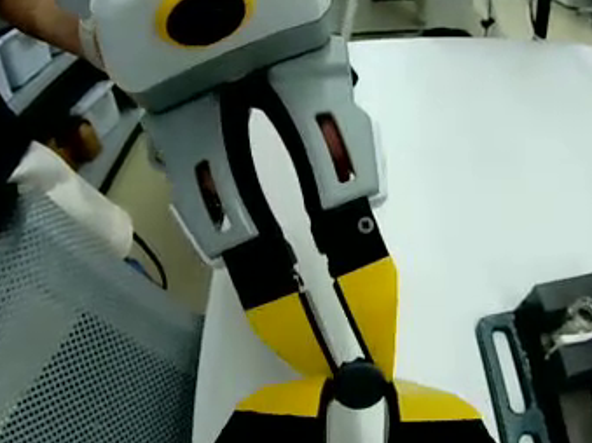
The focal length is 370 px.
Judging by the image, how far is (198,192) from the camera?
5.12 inches

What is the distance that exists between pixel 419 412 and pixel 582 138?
1.292 feet

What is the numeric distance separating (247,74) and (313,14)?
35 millimetres

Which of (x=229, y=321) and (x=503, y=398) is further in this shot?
(x=229, y=321)

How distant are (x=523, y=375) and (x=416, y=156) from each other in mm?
225

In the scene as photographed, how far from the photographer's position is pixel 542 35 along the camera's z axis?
0.667 m

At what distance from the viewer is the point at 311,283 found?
26.3cm

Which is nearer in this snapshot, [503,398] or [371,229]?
[371,229]

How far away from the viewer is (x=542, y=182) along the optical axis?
28.6 cm

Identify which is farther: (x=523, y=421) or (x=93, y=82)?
(x=93, y=82)

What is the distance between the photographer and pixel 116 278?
8.45 inches

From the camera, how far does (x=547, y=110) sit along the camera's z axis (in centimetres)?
36.1

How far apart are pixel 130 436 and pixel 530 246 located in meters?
0.316

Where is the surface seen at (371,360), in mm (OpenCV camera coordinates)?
(25, 50, 124)

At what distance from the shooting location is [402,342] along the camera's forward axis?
218 mm

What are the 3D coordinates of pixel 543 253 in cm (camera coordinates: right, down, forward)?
(18.7, 2.7, 23.6)

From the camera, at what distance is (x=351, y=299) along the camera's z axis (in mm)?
123

